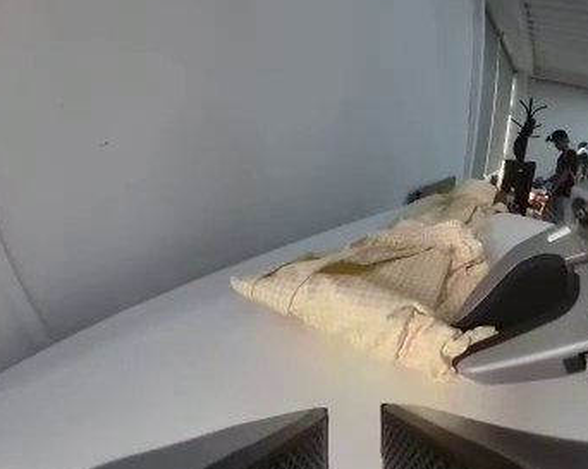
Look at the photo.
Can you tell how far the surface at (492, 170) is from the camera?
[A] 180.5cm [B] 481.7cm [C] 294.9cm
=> [C] 294.9cm
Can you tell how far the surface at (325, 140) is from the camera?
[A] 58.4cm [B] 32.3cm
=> [A] 58.4cm
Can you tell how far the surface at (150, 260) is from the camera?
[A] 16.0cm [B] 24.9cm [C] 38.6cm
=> [C] 38.6cm
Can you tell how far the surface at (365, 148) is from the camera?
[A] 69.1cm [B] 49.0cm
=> [A] 69.1cm
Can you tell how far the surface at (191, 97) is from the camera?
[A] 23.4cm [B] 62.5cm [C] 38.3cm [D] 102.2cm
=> [C] 38.3cm
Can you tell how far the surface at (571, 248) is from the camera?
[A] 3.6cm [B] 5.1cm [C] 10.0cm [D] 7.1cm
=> [C] 10.0cm
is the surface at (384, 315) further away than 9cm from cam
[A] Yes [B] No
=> [A] Yes
